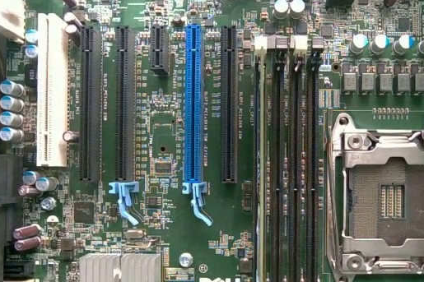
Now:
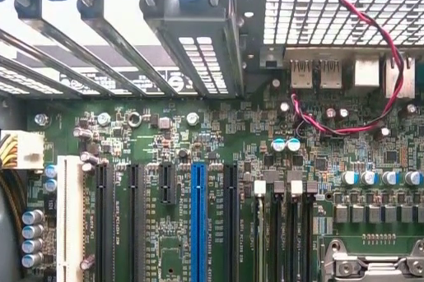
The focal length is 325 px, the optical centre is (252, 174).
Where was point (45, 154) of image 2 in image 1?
[26, 22]
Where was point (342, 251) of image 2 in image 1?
[351, 125]
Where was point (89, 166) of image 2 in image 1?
[73, 28]
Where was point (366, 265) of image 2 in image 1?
[377, 139]
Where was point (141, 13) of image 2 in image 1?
out of view
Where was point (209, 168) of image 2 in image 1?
[206, 36]
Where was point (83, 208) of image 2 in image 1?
[68, 80]
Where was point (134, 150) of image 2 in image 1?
[124, 17]
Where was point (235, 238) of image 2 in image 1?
[233, 108]
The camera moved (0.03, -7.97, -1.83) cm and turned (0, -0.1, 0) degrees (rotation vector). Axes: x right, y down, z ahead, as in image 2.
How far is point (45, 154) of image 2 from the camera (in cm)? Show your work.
Same point in image 1: (26, 22)
Lens distortion: small
Corrected for the turn = (26, 22) rotated by (0, 0.1, 0) degrees = (27, 22)
Shift in y = 22 - 154 = -132 px
Pixels from centre = 22 - 174 = -152 px
Depth = (focal length × move down - pixels from centre × move ahead) / shift = (325 × (-7.97) - (-152) × (-1.83)) / (-132) = (-2590.25 - 278.16) / (-132) = -2868.41 / (-132) = 21.7 cm
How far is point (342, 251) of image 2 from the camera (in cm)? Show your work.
Same point in image 1: (351, 125)
Lens distortion: small
Corrected for the turn = (351, 125) rotated by (0, 0.1, 0) degrees = (352, 125)
Shift in y = 125 - 251 = -126 px
Pixels from centre = 125 - 174 = -49 px
Depth = (focal length × move down - pixels from centre × move ahead) / shift = (325 × (-7.97) - (-49) × (-1.83)) / (-126) = (-2590.25 - 89.67) / (-126) = -2679.92 / (-126) = 21.3 cm
